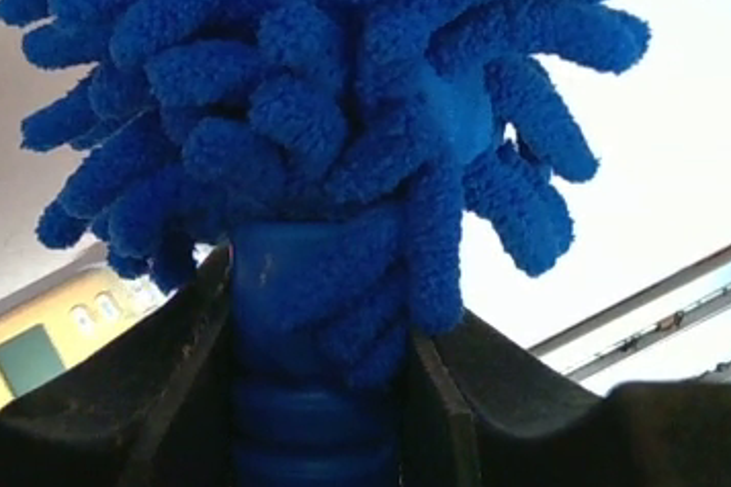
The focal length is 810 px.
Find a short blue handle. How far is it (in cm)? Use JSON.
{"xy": [316, 451], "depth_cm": 10.3}
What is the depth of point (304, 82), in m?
0.097
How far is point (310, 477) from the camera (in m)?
0.102
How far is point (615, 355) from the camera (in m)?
0.349
